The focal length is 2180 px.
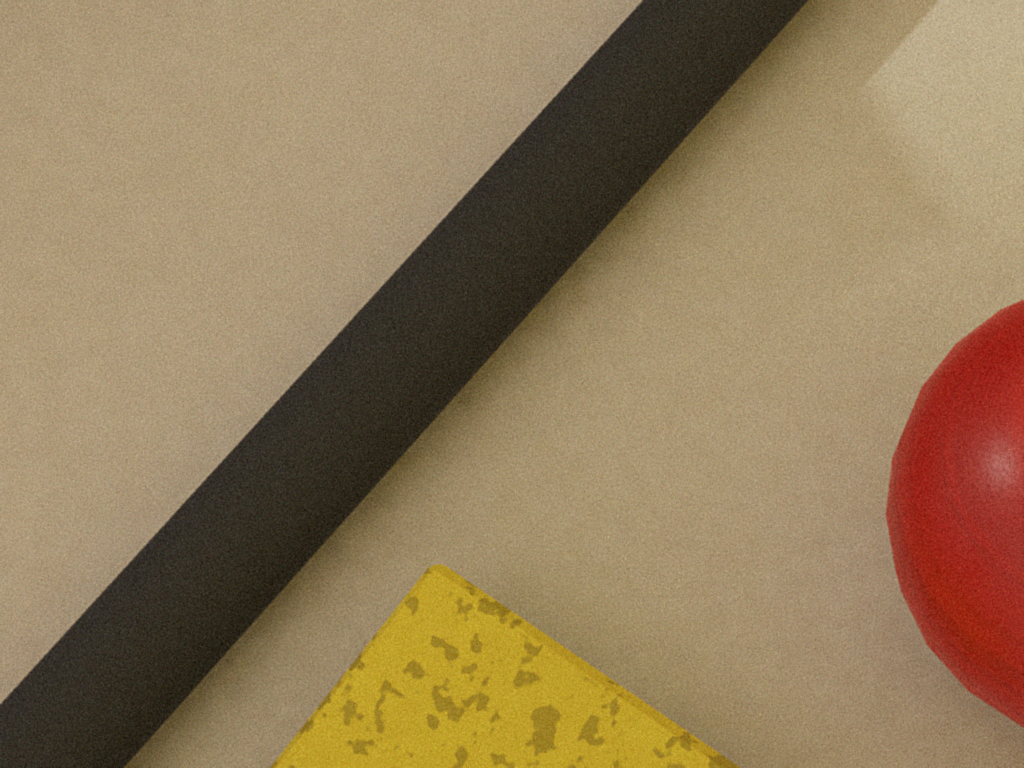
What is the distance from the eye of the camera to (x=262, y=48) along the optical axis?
48.4 cm

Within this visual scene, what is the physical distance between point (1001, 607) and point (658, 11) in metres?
0.16

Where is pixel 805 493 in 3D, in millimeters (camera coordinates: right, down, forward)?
(54, 20, 403)

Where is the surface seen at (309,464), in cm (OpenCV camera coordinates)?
(-3.8, 1.5, 40.5)

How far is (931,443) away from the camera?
0.34 metres

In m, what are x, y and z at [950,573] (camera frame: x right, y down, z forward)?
(0.066, 0.029, 0.330)

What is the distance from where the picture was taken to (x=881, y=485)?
1.311 ft

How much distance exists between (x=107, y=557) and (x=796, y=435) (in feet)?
0.45

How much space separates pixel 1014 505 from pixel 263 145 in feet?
0.69

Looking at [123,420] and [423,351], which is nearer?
[423,351]

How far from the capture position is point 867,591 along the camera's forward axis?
39.1 centimetres

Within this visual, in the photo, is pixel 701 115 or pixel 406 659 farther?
pixel 701 115

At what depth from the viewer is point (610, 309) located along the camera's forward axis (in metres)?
0.43

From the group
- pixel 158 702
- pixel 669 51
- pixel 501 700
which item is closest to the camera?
pixel 501 700

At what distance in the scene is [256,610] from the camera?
1.337 ft

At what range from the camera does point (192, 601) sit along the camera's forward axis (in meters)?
0.40

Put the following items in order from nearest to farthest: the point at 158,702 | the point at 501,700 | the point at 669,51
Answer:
the point at 501,700 → the point at 158,702 → the point at 669,51

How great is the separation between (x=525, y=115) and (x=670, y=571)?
4.31 inches

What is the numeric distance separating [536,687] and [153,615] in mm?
74

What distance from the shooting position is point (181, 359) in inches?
17.78

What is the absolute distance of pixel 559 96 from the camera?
16.88 inches

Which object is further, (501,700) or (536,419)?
(536,419)

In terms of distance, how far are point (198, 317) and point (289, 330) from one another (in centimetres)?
2.1
